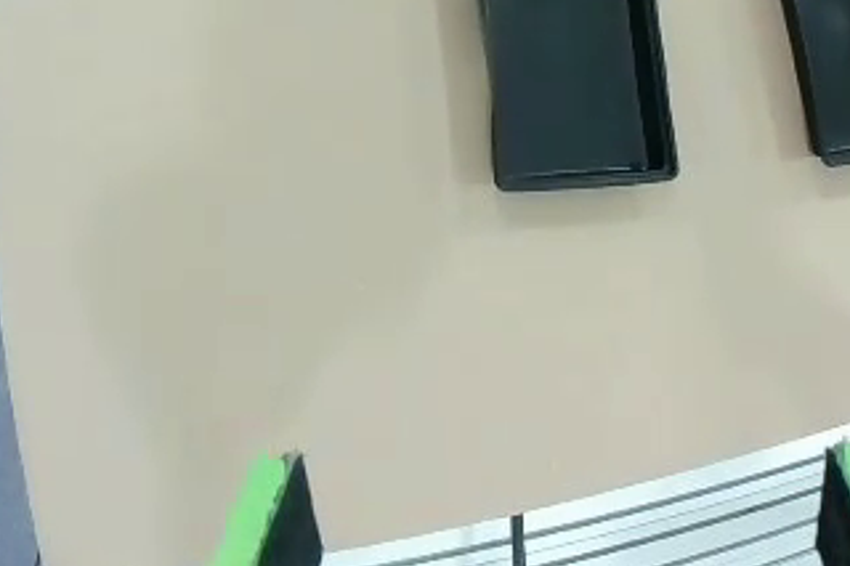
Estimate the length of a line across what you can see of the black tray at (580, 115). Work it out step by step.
True size ≈ 12.9 cm
Edges: (489, 63), (661, 48)
Apparent size = √((661 - 489)² + (63 - 48)²) = 173 px
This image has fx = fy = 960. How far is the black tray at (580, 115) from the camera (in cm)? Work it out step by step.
Distance from the camera = focal length × true size / apparent size = 960 × 12.9 / 173 = 71.6 cm
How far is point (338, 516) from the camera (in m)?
0.60
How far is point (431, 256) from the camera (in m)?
0.65
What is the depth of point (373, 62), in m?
0.65
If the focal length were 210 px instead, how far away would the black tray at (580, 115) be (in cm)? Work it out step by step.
Distance from the camera = focal length × true size / apparent size = 210 × 12.9 / 173 = 15.7 cm
